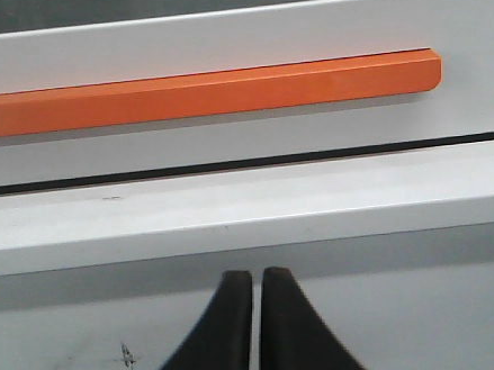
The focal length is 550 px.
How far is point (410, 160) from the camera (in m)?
0.381
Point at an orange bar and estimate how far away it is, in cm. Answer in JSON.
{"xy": [14, 114], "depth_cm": 34.4}
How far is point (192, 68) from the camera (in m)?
0.360
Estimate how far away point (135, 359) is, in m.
0.386
